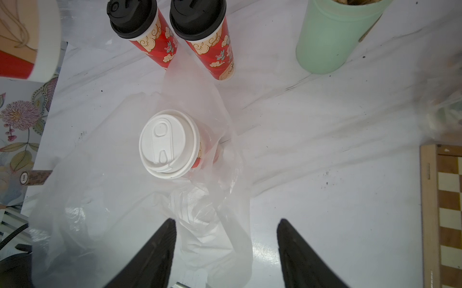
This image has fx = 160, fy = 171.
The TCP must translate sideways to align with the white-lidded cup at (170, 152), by 70 mm to the left.
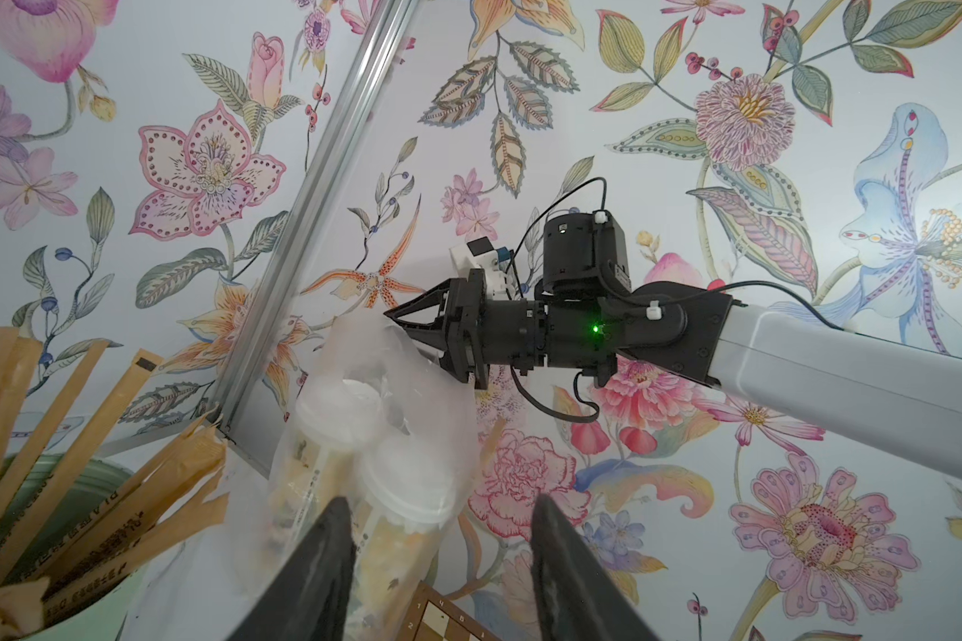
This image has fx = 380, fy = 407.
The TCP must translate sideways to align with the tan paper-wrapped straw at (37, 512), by 207 mm to the left.
